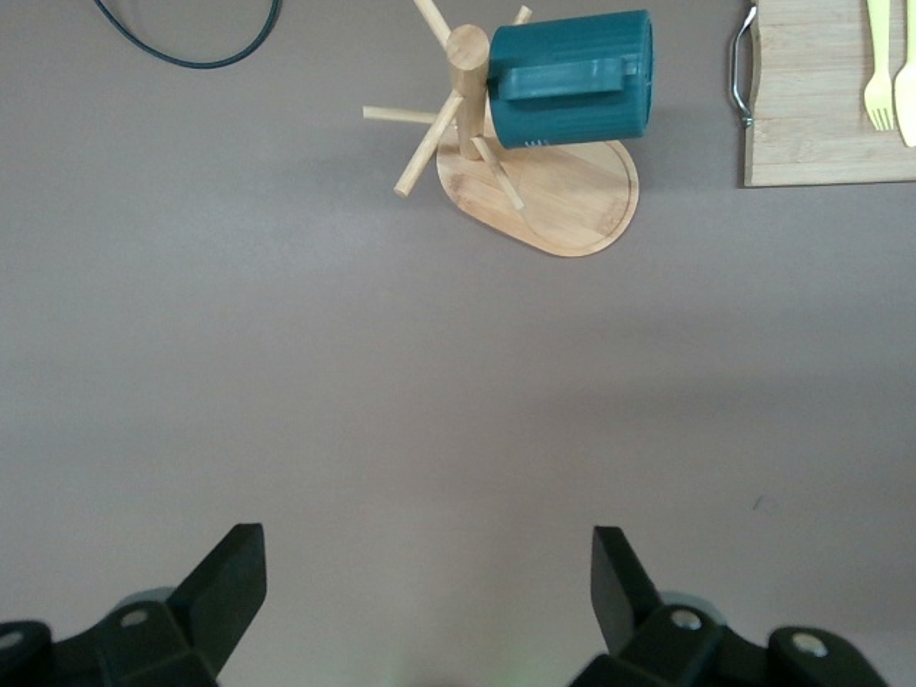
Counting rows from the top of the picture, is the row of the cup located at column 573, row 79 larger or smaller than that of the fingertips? Smaller
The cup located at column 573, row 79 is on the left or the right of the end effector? Right
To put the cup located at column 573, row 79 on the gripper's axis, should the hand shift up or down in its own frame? Up
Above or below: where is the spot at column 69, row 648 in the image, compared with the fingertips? Below
